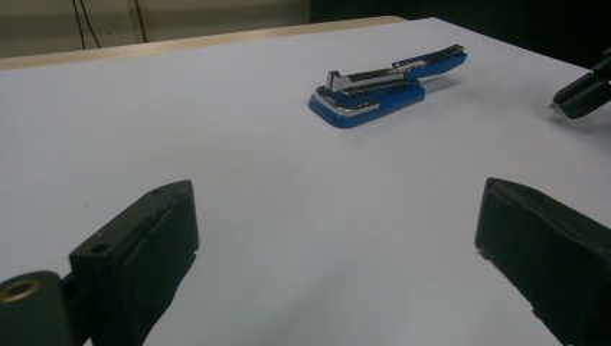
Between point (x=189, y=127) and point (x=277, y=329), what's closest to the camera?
point (x=277, y=329)
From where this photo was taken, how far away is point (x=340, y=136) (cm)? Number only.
27.8
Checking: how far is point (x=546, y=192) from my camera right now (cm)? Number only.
24.8
